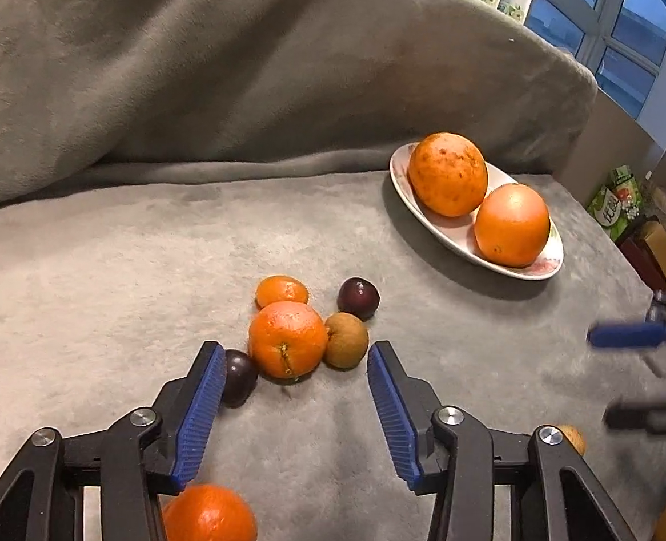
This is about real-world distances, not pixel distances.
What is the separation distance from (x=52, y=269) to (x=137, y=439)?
0.16 m

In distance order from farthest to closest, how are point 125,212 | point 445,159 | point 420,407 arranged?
1. point 445,159
2. point 125,212
3. point 420,407

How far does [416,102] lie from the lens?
11.46 inches

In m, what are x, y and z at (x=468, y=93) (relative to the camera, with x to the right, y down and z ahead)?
(0.142, -0.177, 0.306)

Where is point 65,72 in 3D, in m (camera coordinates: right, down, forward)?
(-0.162, -0.123, 0.143)

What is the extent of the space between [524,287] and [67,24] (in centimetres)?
38.1

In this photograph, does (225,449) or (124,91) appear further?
(124,91)

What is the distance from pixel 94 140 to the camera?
0.18m

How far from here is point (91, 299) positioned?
158mm

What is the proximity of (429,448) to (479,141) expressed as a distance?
385 millimetres

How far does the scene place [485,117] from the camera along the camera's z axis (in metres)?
0.34

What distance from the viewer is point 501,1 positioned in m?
0.42

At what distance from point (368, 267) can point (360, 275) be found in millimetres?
11

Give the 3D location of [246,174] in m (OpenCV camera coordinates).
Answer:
(-0.069, -0.077, 0.269)

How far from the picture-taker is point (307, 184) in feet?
0.91

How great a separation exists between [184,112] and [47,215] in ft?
0.41

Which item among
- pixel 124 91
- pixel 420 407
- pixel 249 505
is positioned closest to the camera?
pixel 420 407

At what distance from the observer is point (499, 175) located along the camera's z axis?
338 millimetres

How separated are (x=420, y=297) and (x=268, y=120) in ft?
0.57

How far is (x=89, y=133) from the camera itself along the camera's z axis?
6.90 inches

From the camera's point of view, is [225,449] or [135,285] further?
[135,285]

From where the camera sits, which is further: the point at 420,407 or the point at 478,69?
the point at 478,69

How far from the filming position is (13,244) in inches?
6.22
